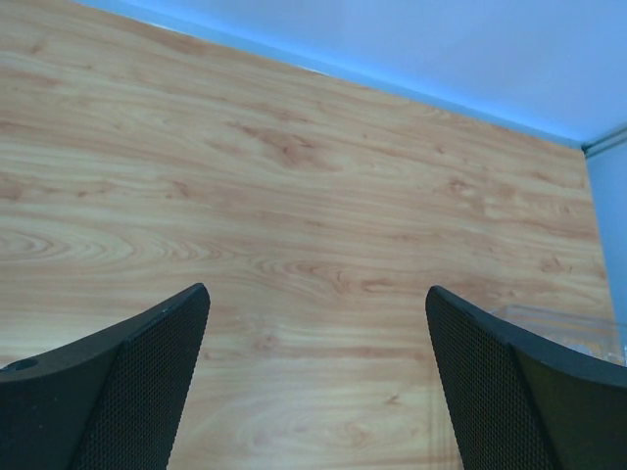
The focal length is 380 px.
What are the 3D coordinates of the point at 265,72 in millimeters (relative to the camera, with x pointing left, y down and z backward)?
(83, -254, -586)

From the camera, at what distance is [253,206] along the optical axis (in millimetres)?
524

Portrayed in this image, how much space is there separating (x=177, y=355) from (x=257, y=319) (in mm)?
386

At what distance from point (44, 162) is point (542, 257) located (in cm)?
79.2

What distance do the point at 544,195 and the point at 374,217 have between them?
399 mm

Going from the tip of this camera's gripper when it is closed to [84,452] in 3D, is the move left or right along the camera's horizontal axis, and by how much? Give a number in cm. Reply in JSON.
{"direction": "left", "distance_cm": 4.2}

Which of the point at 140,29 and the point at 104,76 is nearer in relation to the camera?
the point at 104,76

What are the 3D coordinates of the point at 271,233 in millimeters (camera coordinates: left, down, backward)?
(66, -6, -524)

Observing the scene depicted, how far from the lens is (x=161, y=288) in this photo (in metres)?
0.455

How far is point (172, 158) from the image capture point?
0.500 m

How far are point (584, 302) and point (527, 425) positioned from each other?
2.623 ft

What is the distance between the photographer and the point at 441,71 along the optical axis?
0.657 meters

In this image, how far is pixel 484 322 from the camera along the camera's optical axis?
10.0cm

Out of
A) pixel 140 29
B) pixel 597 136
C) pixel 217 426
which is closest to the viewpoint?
pixel 217 426

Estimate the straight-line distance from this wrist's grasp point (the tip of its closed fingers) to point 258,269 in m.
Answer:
0.365

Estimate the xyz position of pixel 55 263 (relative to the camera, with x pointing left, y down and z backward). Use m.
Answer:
(0.295, 0.029, -0.421)

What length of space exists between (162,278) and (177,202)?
99mm

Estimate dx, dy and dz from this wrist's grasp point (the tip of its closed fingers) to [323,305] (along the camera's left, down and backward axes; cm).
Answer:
(-0.6, 7.2, -37.7)

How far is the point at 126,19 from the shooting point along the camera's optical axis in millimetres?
525

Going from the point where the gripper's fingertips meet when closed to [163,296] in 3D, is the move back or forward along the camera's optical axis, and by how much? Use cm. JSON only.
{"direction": "forward", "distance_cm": 30.4}

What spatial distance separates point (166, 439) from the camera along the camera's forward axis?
0.102 meters

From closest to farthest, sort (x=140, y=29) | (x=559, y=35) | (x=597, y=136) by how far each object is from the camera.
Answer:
(x=140, y=29) → (x=559, y=35) → (x=597, y=136)

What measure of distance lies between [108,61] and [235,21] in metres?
0.190

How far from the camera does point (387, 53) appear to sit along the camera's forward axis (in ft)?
2.034

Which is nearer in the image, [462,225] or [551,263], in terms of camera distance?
[462,225]

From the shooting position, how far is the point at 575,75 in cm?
65.8

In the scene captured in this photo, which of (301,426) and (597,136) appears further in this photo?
(597,136)
